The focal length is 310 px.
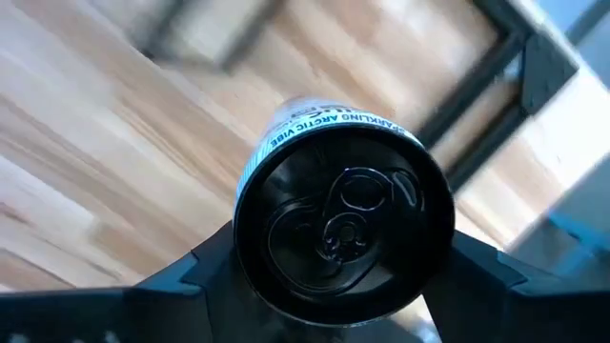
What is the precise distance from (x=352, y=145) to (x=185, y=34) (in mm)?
277

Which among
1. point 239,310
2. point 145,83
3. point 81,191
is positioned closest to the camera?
point 239,310

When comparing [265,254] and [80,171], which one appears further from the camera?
[80,171]

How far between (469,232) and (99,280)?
42.0cm

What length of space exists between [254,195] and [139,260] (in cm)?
33.2

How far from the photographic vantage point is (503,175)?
0.341 m

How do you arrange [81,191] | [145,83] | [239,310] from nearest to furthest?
[239,310] → [145,83] → [81,191]

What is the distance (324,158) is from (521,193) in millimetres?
364

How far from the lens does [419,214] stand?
0.079m

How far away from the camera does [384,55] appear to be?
0.996ft

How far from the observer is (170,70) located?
29.4 cm

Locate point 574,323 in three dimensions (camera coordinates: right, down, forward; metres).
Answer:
(0.039, 0.022, 0.046)

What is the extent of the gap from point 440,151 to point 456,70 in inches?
3.31

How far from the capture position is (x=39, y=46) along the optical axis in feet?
0.922

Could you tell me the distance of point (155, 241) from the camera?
33.6cm

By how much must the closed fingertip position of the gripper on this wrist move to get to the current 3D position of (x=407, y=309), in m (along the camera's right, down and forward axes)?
(0.107, 0.149, 0.266)

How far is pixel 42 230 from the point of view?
0.324 m

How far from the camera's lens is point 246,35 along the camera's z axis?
291 mm

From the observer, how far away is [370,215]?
0.076m

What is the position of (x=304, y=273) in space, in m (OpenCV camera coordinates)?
(-0.002, 0.026, 0.080)

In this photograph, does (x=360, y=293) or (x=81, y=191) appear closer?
(x=360, y=293)

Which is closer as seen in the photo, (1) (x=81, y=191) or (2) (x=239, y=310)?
(2) (x=239, y=310)

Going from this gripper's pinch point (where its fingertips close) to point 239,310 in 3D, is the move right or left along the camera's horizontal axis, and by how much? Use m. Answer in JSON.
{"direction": "left", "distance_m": 0.029}

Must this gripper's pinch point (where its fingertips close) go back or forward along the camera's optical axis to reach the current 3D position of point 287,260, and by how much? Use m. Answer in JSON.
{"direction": "back", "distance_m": 0.030}

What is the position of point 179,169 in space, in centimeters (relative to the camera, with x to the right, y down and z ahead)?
(-13.5, -0.3, 31.8)

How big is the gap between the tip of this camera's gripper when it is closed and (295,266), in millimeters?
34

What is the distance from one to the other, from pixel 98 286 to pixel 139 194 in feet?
0.402
